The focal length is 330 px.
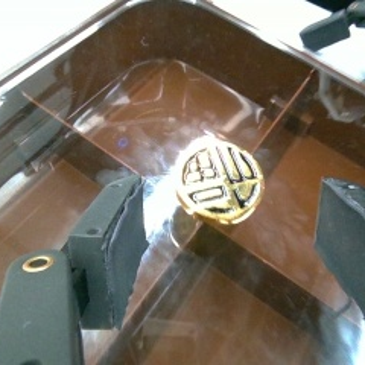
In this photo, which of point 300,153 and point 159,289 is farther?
point 300,153

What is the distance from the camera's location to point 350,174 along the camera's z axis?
233 mm

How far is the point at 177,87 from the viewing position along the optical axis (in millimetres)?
261

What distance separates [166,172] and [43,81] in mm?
92

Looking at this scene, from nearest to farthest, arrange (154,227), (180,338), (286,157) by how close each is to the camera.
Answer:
(180,338) < (154,227) < (286,157)

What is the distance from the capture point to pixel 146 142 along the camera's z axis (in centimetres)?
23.5

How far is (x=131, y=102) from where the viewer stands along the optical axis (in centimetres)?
25.0

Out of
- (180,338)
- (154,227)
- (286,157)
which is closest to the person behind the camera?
(180,338)

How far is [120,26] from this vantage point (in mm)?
229

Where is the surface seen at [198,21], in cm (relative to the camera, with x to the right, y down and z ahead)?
(1.2, -11.7, 24.0)

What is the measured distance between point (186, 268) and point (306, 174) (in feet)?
0.359

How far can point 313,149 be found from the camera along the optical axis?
241mm

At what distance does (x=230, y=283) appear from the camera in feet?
0.625

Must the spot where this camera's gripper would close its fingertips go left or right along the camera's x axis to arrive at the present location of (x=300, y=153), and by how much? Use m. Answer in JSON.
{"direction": "right", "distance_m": 0.071}

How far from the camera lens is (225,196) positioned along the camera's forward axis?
12.0 cm

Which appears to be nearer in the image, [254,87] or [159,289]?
[159,289]

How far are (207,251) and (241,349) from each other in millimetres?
54

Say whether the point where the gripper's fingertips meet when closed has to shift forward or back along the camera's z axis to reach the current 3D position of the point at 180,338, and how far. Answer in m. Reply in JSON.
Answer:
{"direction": "forward", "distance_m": 0.063}

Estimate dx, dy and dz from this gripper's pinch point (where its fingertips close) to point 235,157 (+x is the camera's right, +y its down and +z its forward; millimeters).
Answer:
(4, -17, 15)

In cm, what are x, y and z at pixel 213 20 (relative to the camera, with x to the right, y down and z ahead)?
(2.2, -11.4, 23.1)

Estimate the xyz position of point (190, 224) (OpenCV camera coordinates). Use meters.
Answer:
(0.006, 0.026, 0.205)

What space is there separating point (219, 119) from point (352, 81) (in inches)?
3.67

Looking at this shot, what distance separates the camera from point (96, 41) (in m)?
0.219

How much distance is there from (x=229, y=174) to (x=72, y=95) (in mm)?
148

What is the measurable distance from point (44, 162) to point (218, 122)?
0.124 metres

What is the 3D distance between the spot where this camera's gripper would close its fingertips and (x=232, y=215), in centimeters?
0.6
